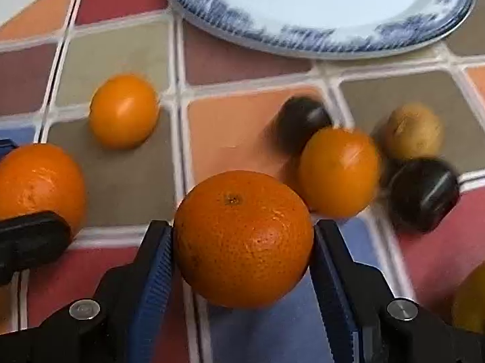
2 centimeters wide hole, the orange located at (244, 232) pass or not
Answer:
no
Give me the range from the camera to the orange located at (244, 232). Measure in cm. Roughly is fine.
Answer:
10 centimeters
